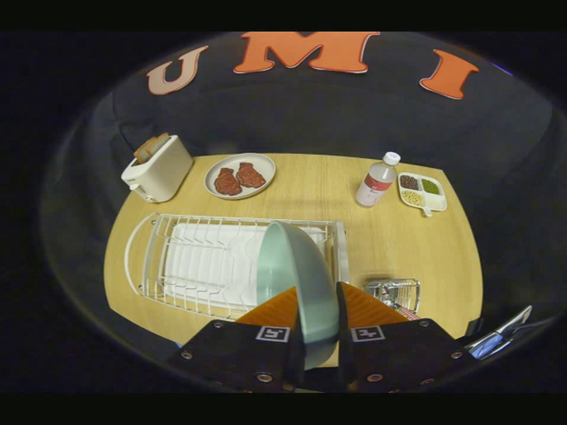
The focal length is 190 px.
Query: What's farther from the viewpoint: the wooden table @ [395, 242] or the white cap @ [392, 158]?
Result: the wooden table
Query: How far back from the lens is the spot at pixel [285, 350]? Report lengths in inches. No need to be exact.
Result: 2 inches
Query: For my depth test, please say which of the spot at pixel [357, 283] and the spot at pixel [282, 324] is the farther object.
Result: the spot at pixel [357, 283]
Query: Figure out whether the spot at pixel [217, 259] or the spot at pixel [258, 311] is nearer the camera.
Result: the spot at pixel [258, 311]
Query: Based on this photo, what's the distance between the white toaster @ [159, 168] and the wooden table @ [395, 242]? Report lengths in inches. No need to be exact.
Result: 25 inches
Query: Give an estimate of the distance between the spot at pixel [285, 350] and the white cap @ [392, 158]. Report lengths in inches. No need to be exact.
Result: 14 inches
